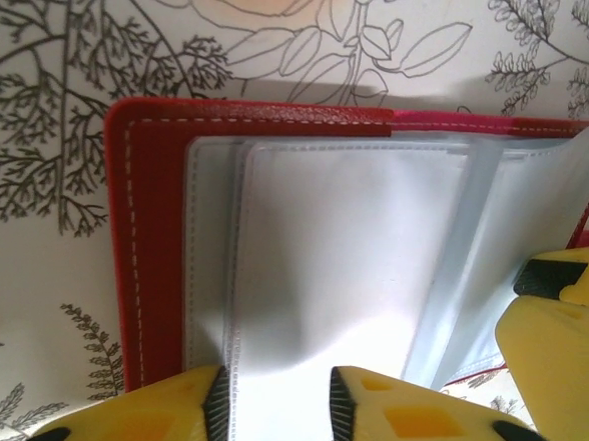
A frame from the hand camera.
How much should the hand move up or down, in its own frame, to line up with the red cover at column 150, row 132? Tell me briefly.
Around 5.9 cm up, I think.

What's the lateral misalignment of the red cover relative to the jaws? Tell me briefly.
2.3 cm left, more or less.

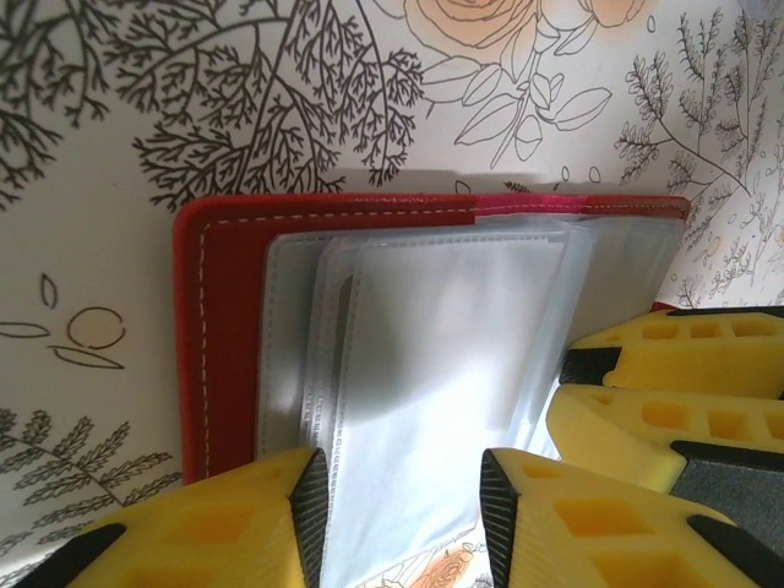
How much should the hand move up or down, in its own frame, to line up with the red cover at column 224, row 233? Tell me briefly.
Around 4.8 cm up, I think.

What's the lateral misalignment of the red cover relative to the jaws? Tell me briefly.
2.8 cm left, more or less.

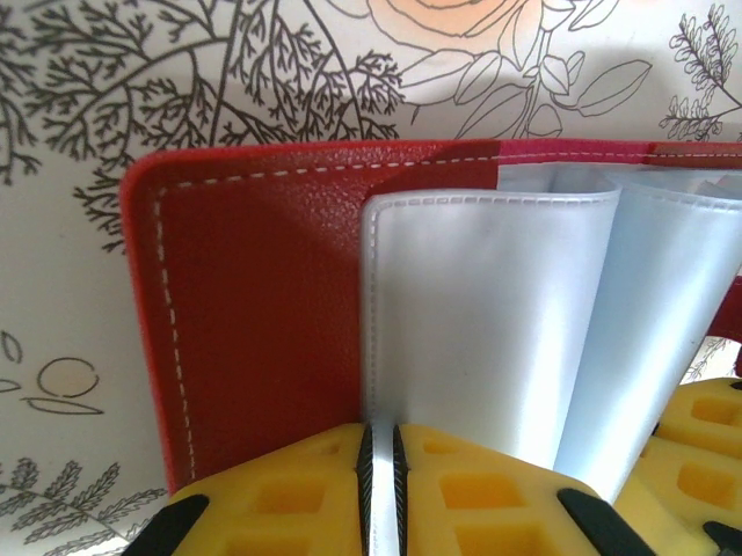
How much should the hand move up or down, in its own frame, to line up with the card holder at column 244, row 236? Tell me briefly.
Around 4.9 cm up, I think.

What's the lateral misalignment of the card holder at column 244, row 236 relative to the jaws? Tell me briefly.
2.0 cm left, more or less.

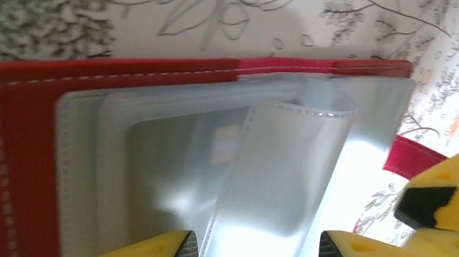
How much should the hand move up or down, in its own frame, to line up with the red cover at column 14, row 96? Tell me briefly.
Around 4.8 cm up, I think.

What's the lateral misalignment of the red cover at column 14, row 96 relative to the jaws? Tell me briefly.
4.7 cm left, more or less.

